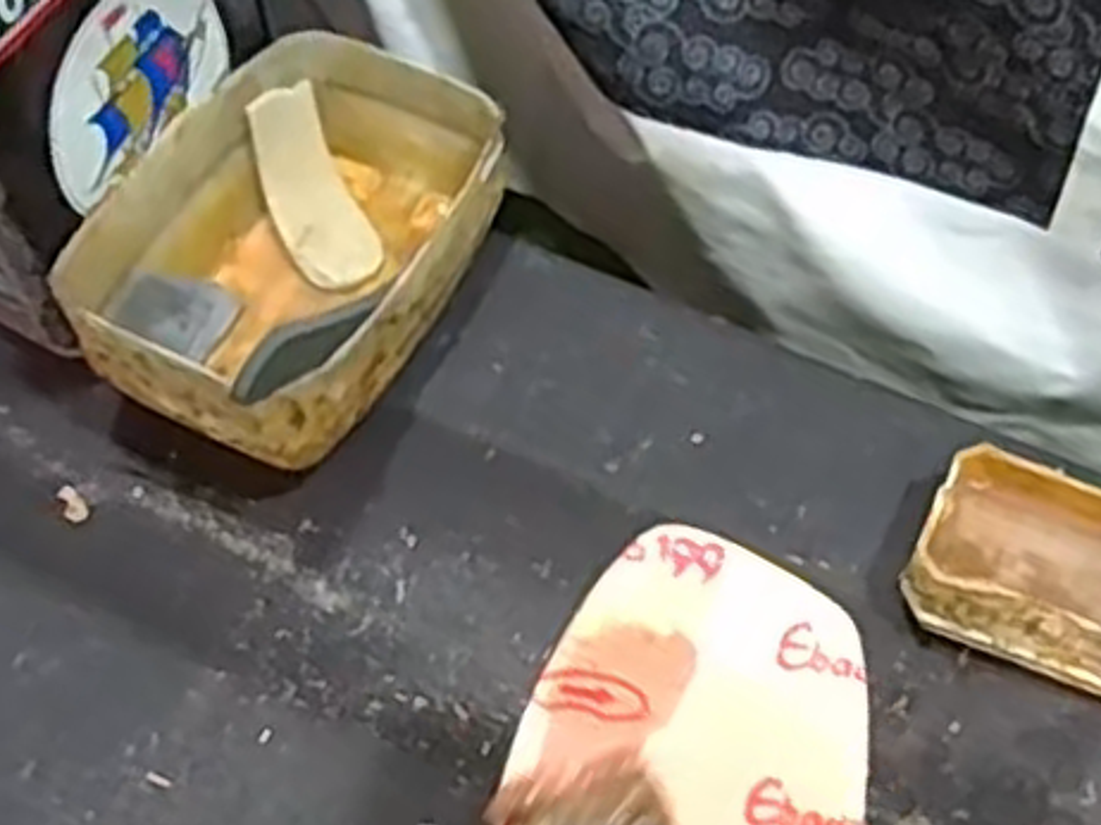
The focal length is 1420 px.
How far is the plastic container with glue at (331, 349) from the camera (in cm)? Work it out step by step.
Edge pixels: (412, 63), (152, 410)
Actual span ≈ 18.1 cm
Span in the image = √((412 − 152)² + (410 − 63)²) = 434 px
Depth = focal length × actual span / span in the image = 1420 × 18.1 / 434 = 59.2 cm
